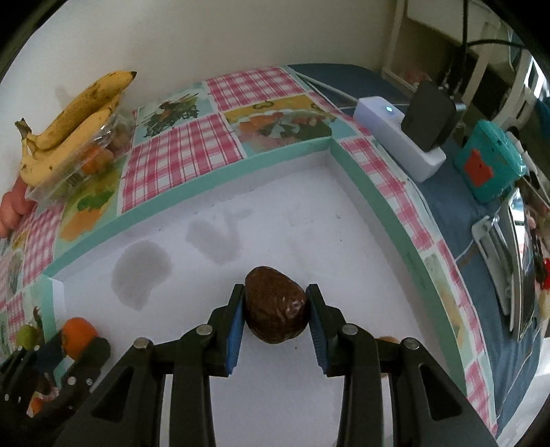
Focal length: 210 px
**Question:** The spot at pixel x=378, y=272 to the spot at pixel x=363, y=202, how far in centimeters?
**Answer:** ~5.1 cm

**Question:** How far off is the spot at pixel x=273, y=370 from whoever took this picture in centimeters?
**Answer:** The depth is 11.0 cm.

**Question:** Which is the more distant of the spot at pixel x=378, y=272 and the spot at pixel x=319, y=371?
**Answer:** The spot at pixel x=378, y=272, by depth.

**Question:** Say how far the spot at pixel x=319, y=371 is from the spot at pixel x=273, y=370. Answer in centimeters.
**Answer:** About 2.8 cm, straight-line.

**Question:** Distance of the spot at pixel x=310, y=135 from the lens in centimeters?
**Answer:** I'd estimate 18.2 cm.

**Question:** Estimate how far from the lens the spot at pixel x=238, y=272 is. Answer in centimeters.
**Answer:** The spot at pixel x=238, y=272 sits about 13.5 cm away.

**Question:** Now find how far the spot at pixel x=238, y=272 is from the spot at pixel x=310, y=135. Answer in centimeters.
**Answer:** The distance is about 14.0 cm.

